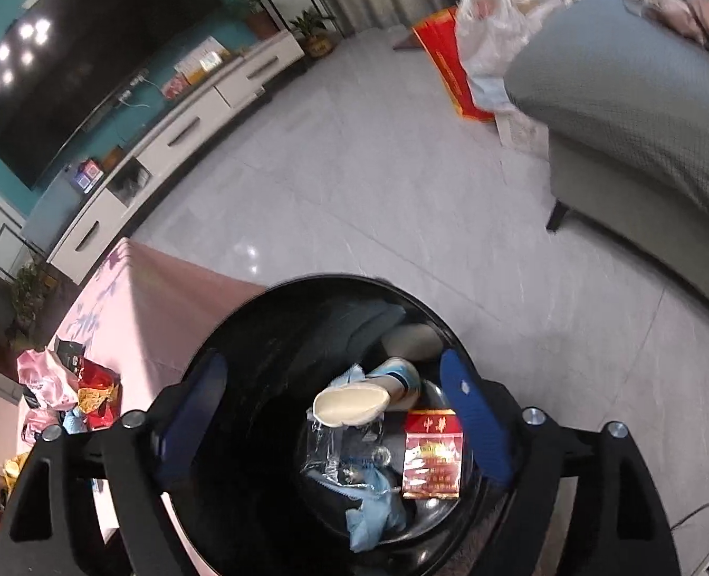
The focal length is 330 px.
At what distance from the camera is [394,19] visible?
63.71 inches

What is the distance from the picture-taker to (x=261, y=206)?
1092mm

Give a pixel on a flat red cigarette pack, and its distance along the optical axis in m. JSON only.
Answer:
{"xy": [432, 454], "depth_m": 0.261}

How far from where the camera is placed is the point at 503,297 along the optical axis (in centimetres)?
58.6

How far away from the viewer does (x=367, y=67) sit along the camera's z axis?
142.9cm

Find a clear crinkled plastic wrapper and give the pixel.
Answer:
(341, 462)

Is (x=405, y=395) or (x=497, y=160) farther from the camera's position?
(x=497, y=160)

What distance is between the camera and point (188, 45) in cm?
137.3

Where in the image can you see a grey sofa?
(658,124)

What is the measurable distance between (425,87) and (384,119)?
25.3 cm

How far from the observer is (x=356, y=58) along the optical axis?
157.7 cm

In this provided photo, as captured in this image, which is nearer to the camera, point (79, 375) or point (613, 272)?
point (79, 375)

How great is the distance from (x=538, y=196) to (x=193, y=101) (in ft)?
5.665

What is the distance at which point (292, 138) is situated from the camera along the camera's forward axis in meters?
1.286

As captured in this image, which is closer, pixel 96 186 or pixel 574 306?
pixel 574 306

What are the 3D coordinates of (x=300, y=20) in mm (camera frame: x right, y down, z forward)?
(-344, -1830, 1648)

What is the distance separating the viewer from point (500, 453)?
6.6 centimetres

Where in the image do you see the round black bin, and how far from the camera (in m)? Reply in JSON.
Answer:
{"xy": [236, 451], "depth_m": 0.250}

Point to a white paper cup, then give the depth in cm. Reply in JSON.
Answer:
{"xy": [352, 406], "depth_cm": 23.3}

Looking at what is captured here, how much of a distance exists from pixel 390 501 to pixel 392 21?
243.2 cm

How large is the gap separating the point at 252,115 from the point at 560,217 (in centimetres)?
176.9

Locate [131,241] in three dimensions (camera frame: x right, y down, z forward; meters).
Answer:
(-0.391, -0.075, 0.471)

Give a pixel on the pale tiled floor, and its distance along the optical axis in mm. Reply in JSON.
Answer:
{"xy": [394, 177], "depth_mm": 883}
